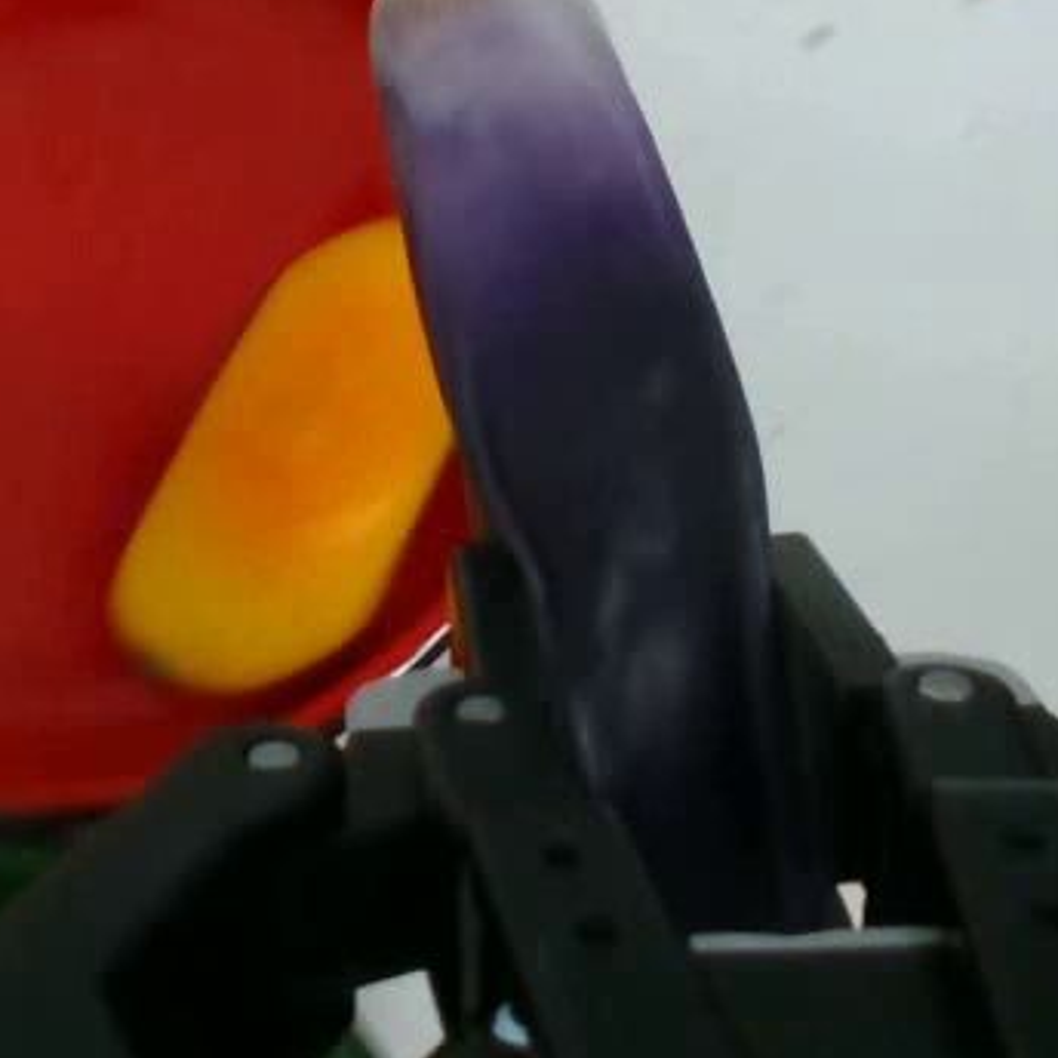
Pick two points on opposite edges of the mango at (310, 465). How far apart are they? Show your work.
Physical span ≈ 5.4 cm
Opposite edges: (200, 405), (416, 522)
Span in pixels = √((416 - 200)² + (522 - 405)²) = 246 px
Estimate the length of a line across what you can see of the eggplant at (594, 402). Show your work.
Physical span ≈ 2.7 cm
Opposite edges: (455, 433), (734, 372)
Span in pixels = √((734 - 455)² + (433 - 372)²) = 286 px
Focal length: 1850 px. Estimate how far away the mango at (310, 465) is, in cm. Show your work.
Depth = focal length · physical span / span in pixels = 1850 · 5.4 / 246 = 40.6 cm
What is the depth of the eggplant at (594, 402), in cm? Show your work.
Depth = focal length · physical span / span in pixels = 1850 · 2.7 / 286 = 17.5 cm
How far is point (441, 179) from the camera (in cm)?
17.8
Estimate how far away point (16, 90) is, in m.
0.48
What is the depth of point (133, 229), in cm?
47.0
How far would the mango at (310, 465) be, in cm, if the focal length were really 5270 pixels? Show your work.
Depth = focal length · physical span / span in pixels = 5270 · 5.4 / 246 = 115.7 cm
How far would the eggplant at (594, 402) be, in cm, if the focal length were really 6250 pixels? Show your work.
Depth = focal length · physical span / span in pixels = 6250 · 2.7 / 286 = 59.0 cm
